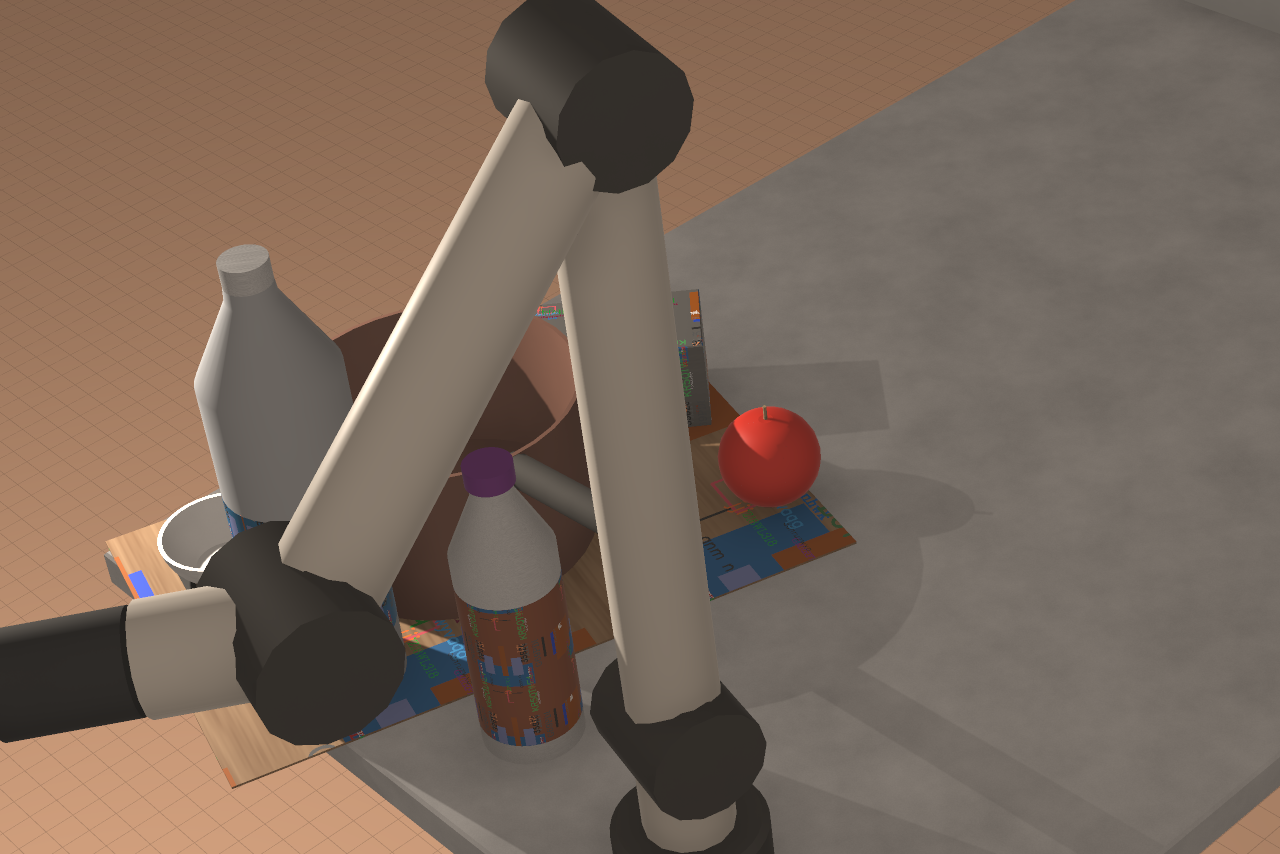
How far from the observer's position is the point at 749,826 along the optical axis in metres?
1.457

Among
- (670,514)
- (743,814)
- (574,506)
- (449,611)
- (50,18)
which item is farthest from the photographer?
(50,18)

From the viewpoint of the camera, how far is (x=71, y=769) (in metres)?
2.764

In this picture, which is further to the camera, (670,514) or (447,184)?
(447,184)

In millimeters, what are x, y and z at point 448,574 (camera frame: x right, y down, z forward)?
(-122, 94, 1659)

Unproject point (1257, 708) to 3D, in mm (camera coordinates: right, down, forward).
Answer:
(365, 166, 1540)

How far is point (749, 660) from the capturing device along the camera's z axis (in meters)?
1.622

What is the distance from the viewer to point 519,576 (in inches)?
58.46

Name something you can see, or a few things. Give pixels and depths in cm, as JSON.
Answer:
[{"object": "bottle", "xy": [514, 617], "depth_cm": 150.0}]

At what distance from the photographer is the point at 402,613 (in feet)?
5.529

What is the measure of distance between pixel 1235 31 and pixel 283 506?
1054mm

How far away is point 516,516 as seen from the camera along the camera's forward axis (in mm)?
1482

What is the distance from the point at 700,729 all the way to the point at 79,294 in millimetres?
2322

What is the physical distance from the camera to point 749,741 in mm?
1403

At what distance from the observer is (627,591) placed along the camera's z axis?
1.339 meters

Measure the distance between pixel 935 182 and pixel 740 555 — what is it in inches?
18.80

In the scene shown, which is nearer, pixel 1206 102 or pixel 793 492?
pixel 793 492

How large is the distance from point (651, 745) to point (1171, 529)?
1.505ft
